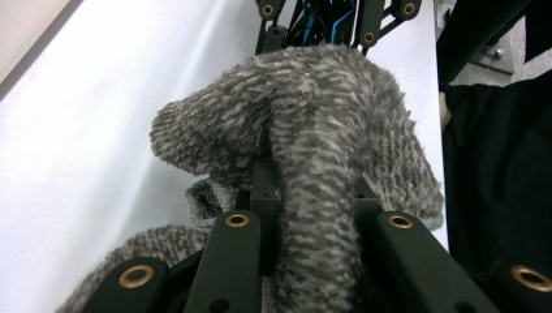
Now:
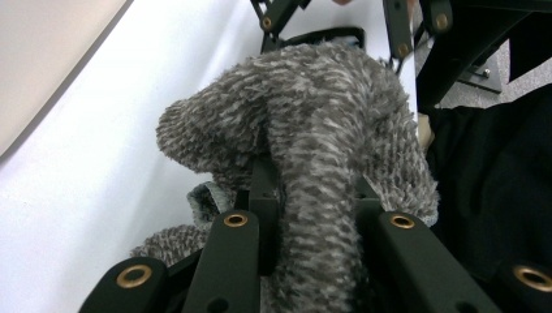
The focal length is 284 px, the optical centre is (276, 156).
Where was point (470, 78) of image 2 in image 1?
[481, 59]
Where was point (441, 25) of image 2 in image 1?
moved
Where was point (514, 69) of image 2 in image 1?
[530, 49]
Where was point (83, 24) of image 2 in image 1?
out of view
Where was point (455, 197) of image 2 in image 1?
[475, 180]
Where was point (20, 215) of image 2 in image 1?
out of view
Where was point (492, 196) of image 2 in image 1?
[518, 179]
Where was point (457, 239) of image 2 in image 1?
[478, 225]
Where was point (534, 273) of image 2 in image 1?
on the gripper
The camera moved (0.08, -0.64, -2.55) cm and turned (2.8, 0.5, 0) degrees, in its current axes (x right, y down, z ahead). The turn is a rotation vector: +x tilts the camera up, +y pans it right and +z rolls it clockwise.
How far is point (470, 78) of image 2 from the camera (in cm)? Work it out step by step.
In image 1: (481, 59)
Lens distortion: small
Without the rotation = (481, 59) rotated by (-2.8, -0.5, 0) degrees = (474, 75)
Shift in x = 474 − 470 = 4 px, too small to triangulate
Depth by eye ≈ 120.7 cm
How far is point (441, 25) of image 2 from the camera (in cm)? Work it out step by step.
In image 1: it moved, so can't triangulate
Depth by eye ≈ 15.6 cm
